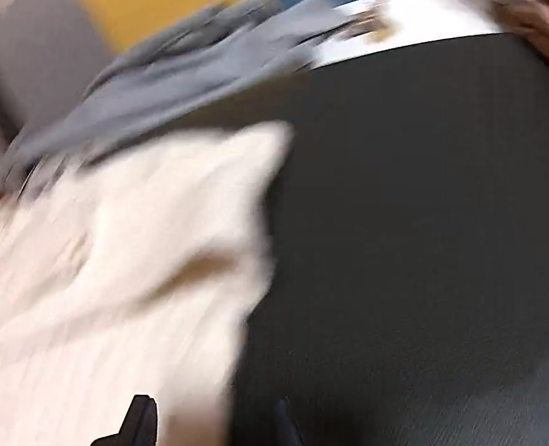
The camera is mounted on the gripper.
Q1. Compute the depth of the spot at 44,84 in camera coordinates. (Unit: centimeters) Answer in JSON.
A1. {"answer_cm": 86.6}

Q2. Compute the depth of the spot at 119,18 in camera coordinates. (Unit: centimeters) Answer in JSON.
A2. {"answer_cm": 78.4}

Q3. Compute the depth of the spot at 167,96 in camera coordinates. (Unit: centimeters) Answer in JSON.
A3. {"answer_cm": 67.8}

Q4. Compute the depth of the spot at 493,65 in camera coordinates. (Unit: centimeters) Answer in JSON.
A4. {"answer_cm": 29.2}

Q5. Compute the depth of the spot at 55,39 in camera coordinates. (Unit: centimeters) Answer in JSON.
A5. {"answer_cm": 80.0}

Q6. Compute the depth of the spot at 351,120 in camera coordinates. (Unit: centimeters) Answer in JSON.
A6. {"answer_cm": 29.4}

